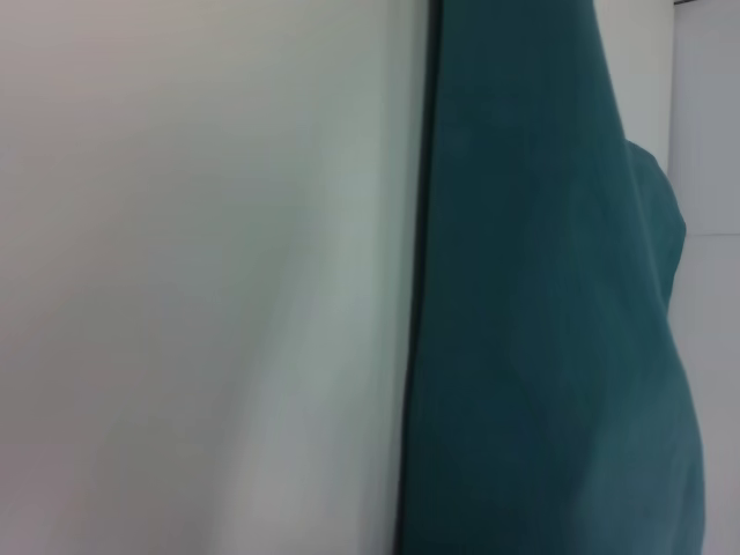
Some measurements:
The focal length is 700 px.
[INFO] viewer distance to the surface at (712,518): 69.6 centimetres
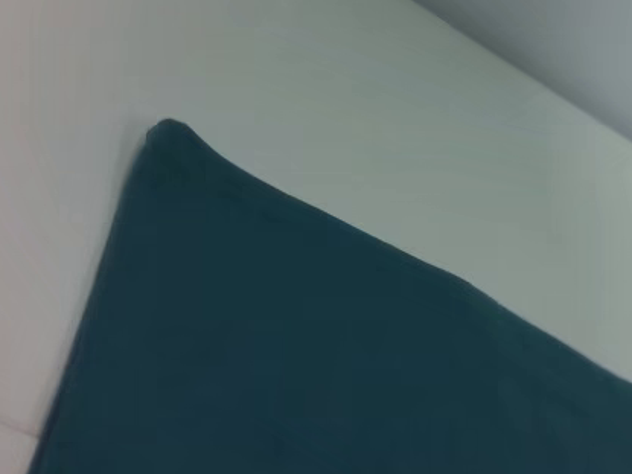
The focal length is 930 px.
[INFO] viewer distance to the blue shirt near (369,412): 37.5 centimetres
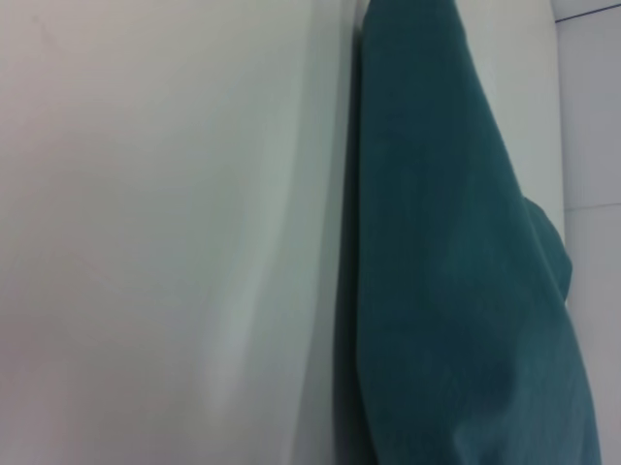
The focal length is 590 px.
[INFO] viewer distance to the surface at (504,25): 60.4 centimetres
